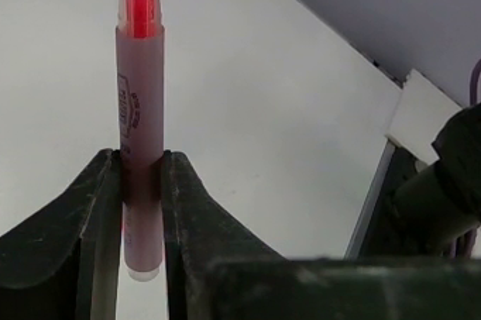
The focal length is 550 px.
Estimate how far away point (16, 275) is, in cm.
6.8
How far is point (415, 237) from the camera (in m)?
0.483
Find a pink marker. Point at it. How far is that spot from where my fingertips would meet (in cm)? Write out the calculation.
Where the fingertips would meet: pixel (141, 161), depth ≈ 14.9 cm
Pink marker: pixel (138, 33), depth ≈ 11.8 cm
Forward = object depth − fingertip depth = 11.8 − 14.9 = -3.1 cm
Right of the fingertips ≈ 0.1 cm
Down from the fingertips ≈ -3.1 cm
Straight-line distance = √(forward² + right² + down²) = √((-3.1)² + 0.1² + (-3.1)²) = 4.4 cm
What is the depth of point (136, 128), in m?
0.129
